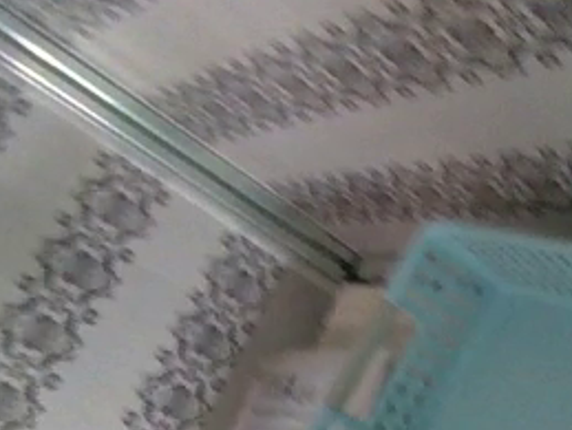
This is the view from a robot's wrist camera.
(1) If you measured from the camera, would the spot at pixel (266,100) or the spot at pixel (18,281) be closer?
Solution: spot at pixel (266,100)
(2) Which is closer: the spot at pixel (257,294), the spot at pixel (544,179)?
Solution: spot at pixel (544,179)
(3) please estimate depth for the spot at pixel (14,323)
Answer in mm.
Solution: 734
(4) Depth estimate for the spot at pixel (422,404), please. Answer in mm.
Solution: 601
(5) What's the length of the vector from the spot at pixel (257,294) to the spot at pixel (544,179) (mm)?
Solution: 369
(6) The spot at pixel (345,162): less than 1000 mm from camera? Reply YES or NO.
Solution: YES.
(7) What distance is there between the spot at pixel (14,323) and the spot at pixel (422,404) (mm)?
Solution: 338
